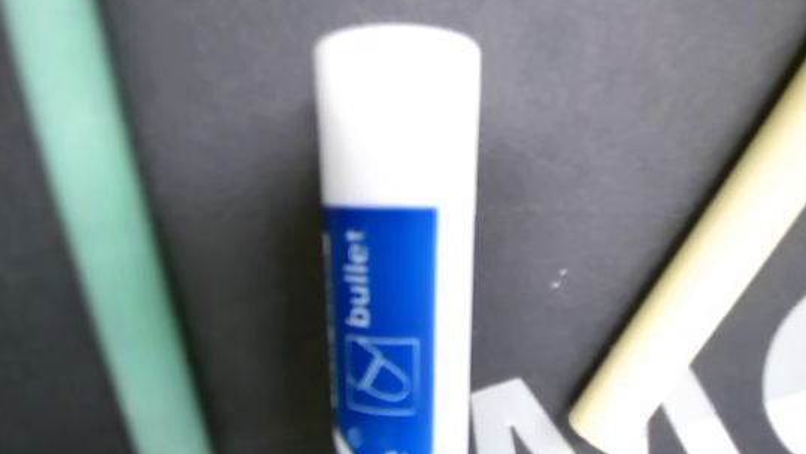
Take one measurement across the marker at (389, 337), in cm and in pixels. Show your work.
Real size ≈ 1.7 cm
Edge pixels: (330, 337), (469, 337)
Size in the image = 469 − 330 = 139 px
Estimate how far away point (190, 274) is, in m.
0.080
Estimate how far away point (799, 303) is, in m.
0.080
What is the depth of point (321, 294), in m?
0.081
